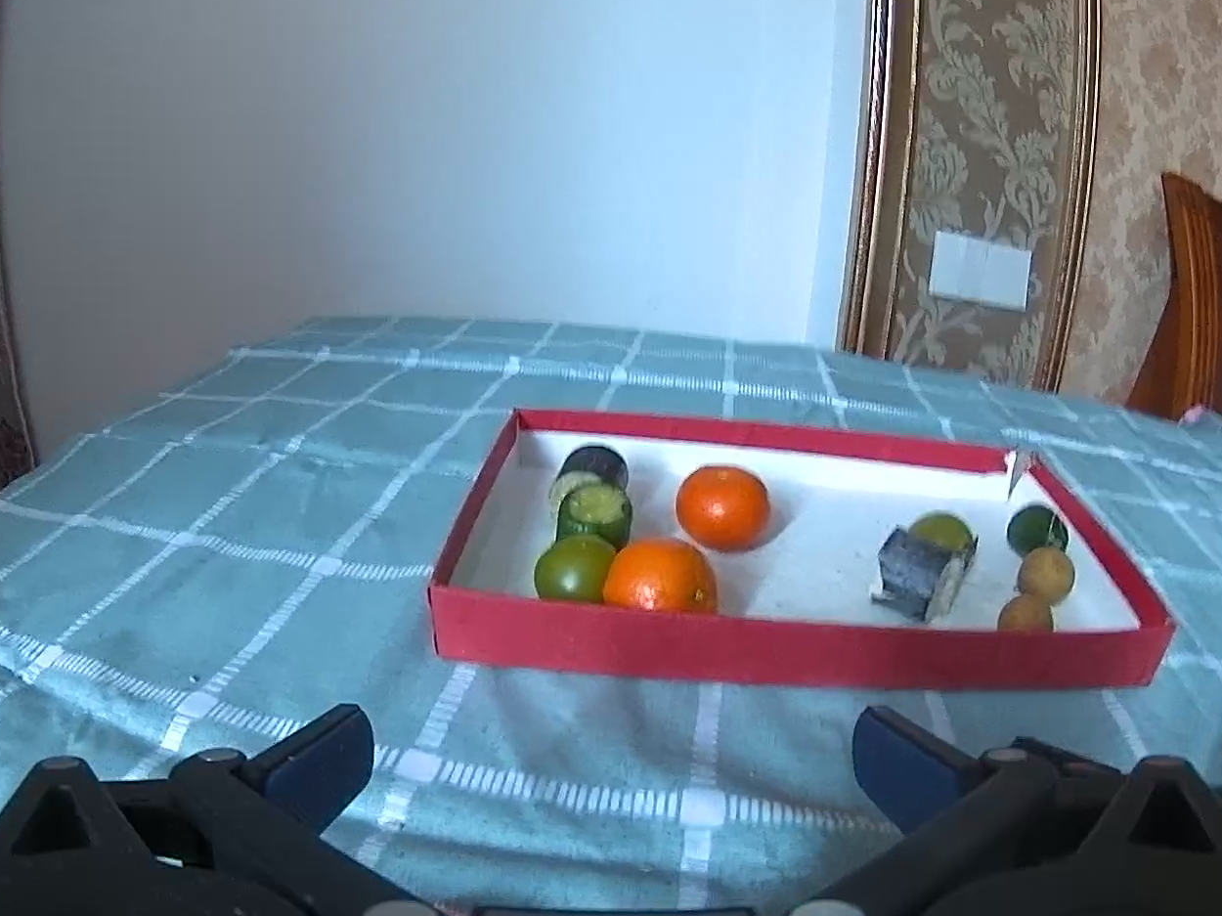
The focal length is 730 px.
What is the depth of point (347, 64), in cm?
75.1
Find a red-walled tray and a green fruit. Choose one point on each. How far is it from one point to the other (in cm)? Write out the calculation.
Red-walled tray: pixel (838, 486), depth ≈ 41.3 cm
Green fruit: pixel (572, 570), depth ≈ 27.3 cm
Gap across the image ≈ 15.2 cm
Depth gap = 41.3 - 27.3 = 14.0 cm
Total distance = √(gap across the image² + depth gap²) = √(15.2² + 14.0²) = 20.7 cm
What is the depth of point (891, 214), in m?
0.83
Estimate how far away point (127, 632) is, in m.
0.26
